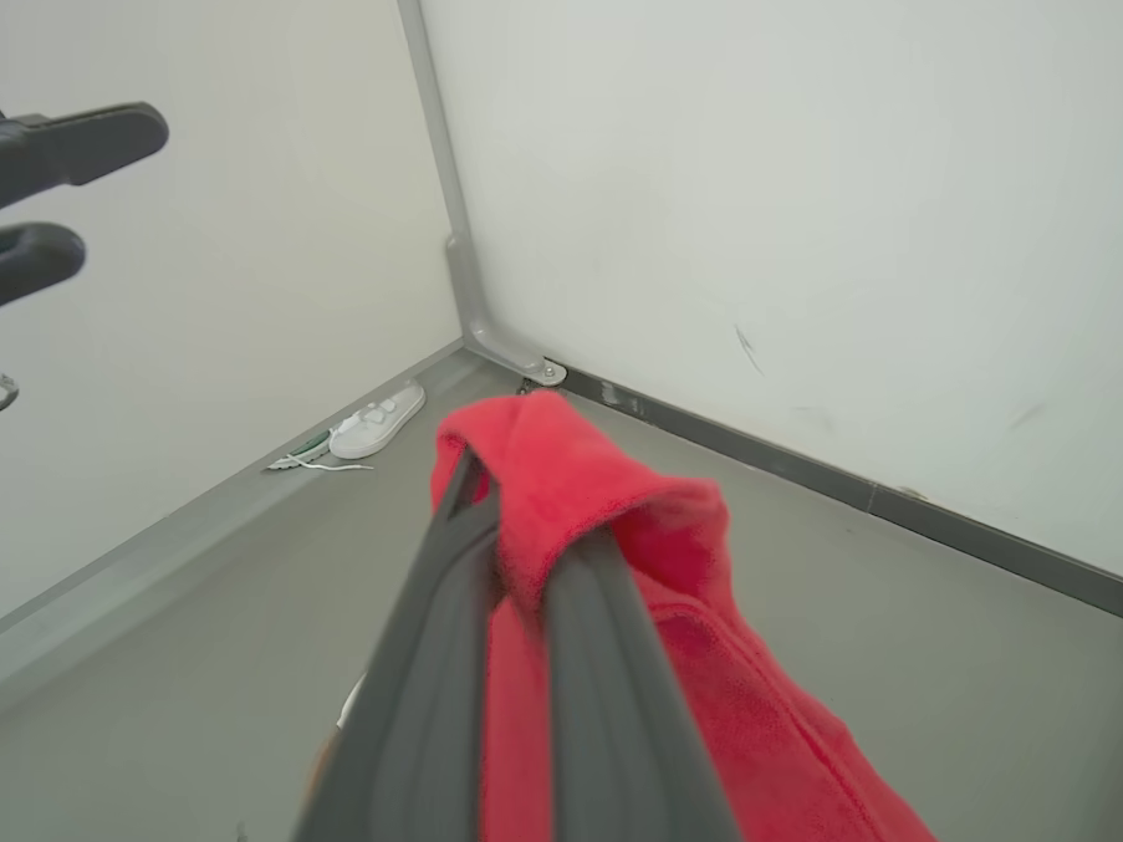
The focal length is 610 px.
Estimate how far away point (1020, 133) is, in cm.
40.9
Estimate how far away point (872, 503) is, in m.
0.658
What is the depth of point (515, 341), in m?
0.970
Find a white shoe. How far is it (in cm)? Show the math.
Location: (368, 428)
Endpoints: (334, 453), (423, 394)
Apparent span = sqrt((423 - 334)**2 + (453 - 394)**2) = 107 px
Physical span ~ 16.5 cm
Depth = focal length * physical span / apparent span = 610 * 16.5 / 107 = 94.1 cm
